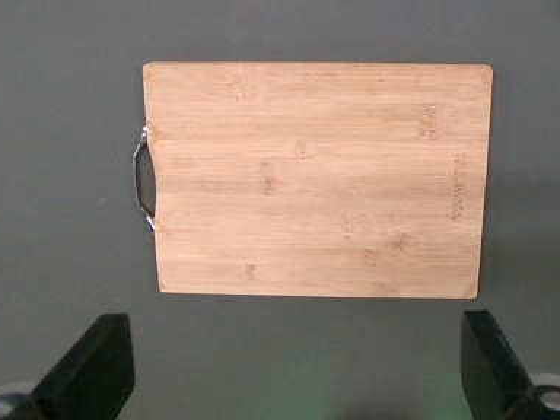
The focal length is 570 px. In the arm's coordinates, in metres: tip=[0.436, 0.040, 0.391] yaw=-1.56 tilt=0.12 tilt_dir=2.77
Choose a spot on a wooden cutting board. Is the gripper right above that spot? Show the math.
Wooden cutting board: at (311, 178)
Spot straight below the gripper: (340, 120)
Gap right in the image ~ -0.030 m
Gap up in the image ~ -0.059 m
Image right, in the arm's axes = (cos(yaw), sin(yaw)) = (cos(-1.56), sin(-1.56)) = (0.011, -1.000)
Image up, in the arm's axes = (-sin(yaw), cos(yaw)) = (1.000, 0.011)
Move = gap right * image right + gap up * image up = -0.030 * (0.011, -1.000) + (-0.059) * (1.000, 0.011) = (-0.059, 0.029) m
Target = tip + move = (0.436, 0.040) + (-0.059, 0.029) = (0.377, 0.069) m
Distance to move = sqrt((-0.059)**2 + 0.029**2) = 0.066 m
Lined up (within 0.02 m)? 0.066 >= 0.02, so no
